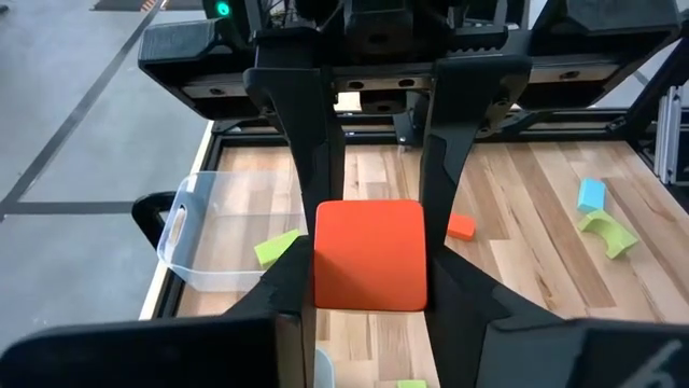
Seen from the reverse side of a transparent slide of this photo, which side of the light blue block seen at (592,190) is the red-orange block seen at (369,260) on: right or left?
=> right
In a camera coordinate system whose z axis points into the scene, would the light blue block seen at (592,190) sit at a lower z than the red-orange block seen at (369,260)?
=> no
In which direction, rightward or leftward from the camera, would a sideways sweep of the red-orange block seen at (369,260) bring it into contact with the light blue block seen at (592,190)?
=> rightward
If the photo were a map with north at the top, would the red-orange block seen at (369,260) be north of the light blue block seen at (592,190)?
=> no
If the red-orange block seen at (369,260) and the light blue block seen at (592,190) were slid sideways until both sat on one line of sight from the camera, which would be hidden behind the other, the red-orange block seen at (369,260) or the light blue block seen at (592,190)?
=> the light blue block
Which of the red-orange block seen at (369,260) or the light blue block seen at (592,190) survives longer if the picture is cropped downward from its top?
=> the red-orange block
